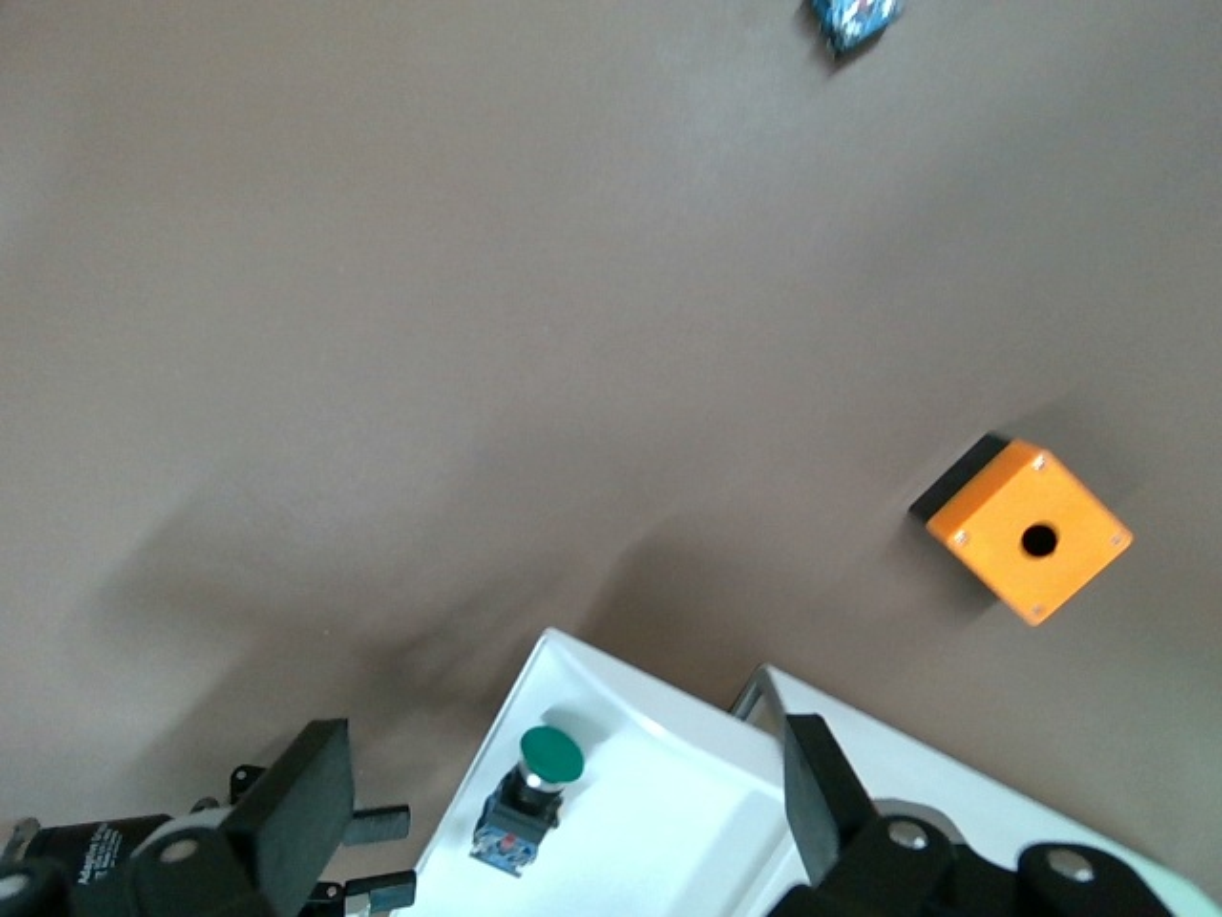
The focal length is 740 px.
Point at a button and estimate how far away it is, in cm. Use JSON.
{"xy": [539, 770], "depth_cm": 39.1}
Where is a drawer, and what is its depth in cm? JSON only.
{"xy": [669, 841], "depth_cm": 43.2}
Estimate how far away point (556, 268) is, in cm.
44.5
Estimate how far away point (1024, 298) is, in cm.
44.1
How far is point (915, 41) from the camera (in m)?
0.411
